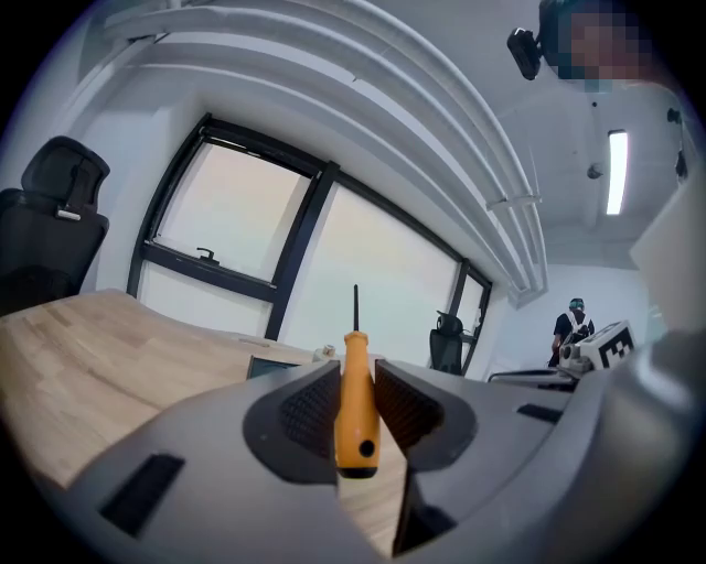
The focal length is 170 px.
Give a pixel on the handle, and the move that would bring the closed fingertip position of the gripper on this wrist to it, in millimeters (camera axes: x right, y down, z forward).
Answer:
(356,402), offset (-6, 23, -19)

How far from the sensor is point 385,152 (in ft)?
2.632

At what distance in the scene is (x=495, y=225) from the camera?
1263 mm

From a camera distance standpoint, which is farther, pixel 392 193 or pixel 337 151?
pixel 392 193

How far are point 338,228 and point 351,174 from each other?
14.89 inches

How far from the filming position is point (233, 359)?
15.82 inches

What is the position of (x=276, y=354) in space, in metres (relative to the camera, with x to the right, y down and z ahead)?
(-0.280, 0.268, 0.548)

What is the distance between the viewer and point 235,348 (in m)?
0.460

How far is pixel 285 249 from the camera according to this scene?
869 mm

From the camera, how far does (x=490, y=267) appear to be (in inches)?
64.53

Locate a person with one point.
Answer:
[573,329]

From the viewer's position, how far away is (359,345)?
0.116 meters

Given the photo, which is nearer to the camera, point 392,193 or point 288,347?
point 288,347

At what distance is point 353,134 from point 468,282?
2031 mm

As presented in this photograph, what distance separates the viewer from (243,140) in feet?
2.248

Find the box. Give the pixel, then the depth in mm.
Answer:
(271, 365), 358 mm

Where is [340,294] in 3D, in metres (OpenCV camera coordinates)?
(-0.087, 0.094, 1.118)

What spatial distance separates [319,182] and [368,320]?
1.002 meters

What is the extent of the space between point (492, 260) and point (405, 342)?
130.4 centimetres

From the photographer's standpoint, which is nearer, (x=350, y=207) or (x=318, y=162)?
(x=318, y=162)
